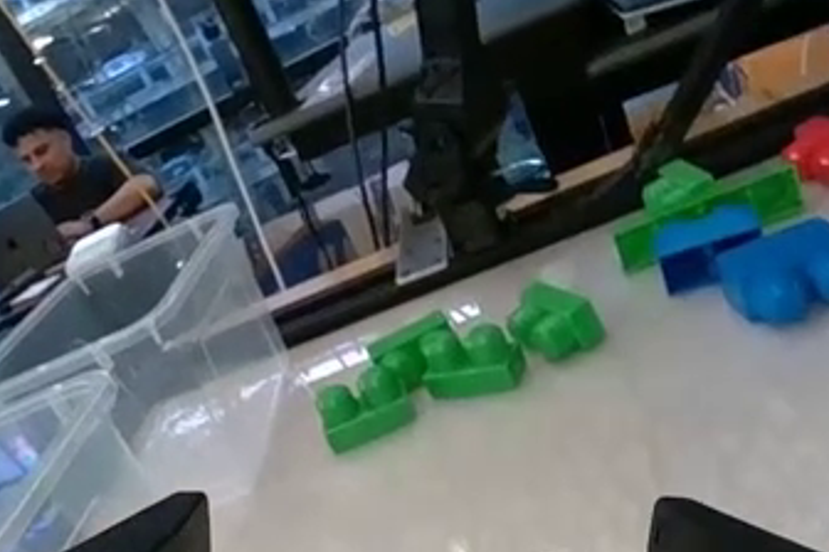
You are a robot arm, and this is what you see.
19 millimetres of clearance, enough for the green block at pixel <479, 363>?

no

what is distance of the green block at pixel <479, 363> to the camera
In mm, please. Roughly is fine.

526 millimetres

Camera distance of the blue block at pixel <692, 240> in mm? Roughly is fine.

509 millimetres

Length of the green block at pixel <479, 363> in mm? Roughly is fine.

64 millimetres

